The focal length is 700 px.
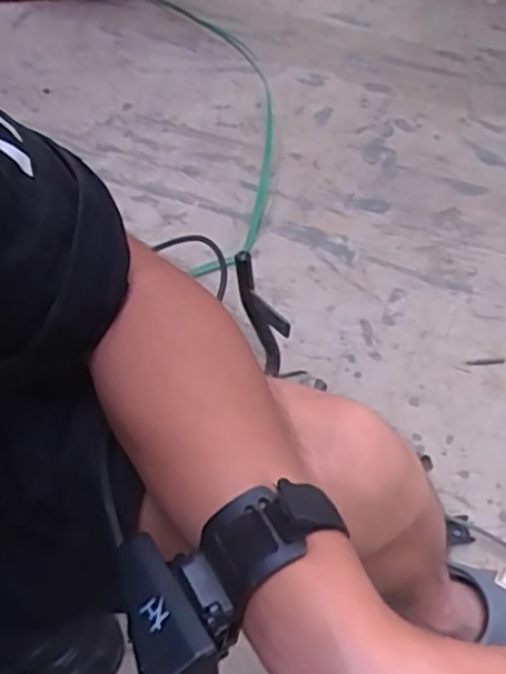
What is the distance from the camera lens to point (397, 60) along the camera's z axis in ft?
3.676

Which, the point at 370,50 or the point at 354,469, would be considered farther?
the point at 370,50

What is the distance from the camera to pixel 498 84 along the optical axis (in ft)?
3.627

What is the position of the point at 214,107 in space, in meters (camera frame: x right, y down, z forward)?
(-0.061, -0.362, 1.117)

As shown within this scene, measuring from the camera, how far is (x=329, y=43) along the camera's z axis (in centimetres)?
117.1

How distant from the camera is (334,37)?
117.9 centimetres

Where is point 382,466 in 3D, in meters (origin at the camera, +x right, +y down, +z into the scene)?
(0.067, 0.068, 0.363)

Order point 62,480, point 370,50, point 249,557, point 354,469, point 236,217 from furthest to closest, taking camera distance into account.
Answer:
point 370,50 → point 236,217 → point 62,480 → point 354,469 → point 249,557

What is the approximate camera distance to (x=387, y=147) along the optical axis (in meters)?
1.053

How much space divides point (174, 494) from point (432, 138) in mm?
889

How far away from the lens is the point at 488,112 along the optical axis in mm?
1085

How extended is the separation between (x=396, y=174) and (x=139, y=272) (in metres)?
0.745

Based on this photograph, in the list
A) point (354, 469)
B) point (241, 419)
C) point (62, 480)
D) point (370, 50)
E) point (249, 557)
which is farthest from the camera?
point (370, 50)

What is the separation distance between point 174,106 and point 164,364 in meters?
0.883

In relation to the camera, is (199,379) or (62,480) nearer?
(199,379)

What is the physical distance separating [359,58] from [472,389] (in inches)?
23.29

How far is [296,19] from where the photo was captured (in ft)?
3.981

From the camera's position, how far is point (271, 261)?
0.957 m

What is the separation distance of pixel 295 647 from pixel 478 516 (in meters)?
0.575

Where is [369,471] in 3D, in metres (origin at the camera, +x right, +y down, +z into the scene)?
(0.060, 0.069, 0.359)

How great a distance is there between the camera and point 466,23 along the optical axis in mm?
1178

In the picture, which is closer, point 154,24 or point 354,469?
point 354,469

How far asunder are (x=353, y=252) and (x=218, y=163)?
248 mm
